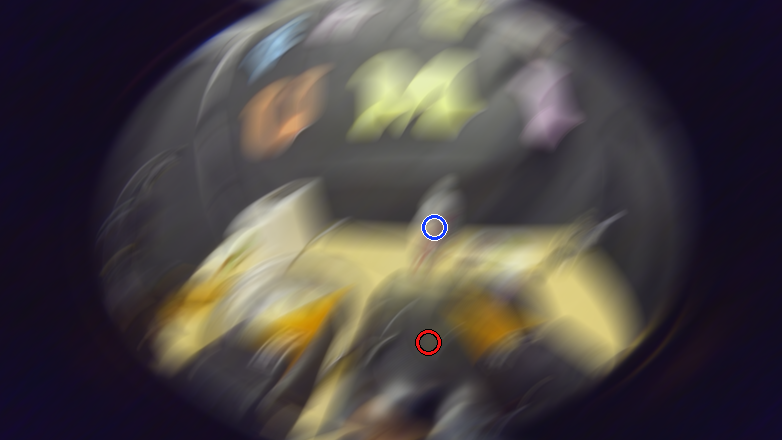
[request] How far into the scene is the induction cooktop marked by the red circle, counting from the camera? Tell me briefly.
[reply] About 216 mm.
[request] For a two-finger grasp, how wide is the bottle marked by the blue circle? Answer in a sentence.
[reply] It's about 64 mm across.
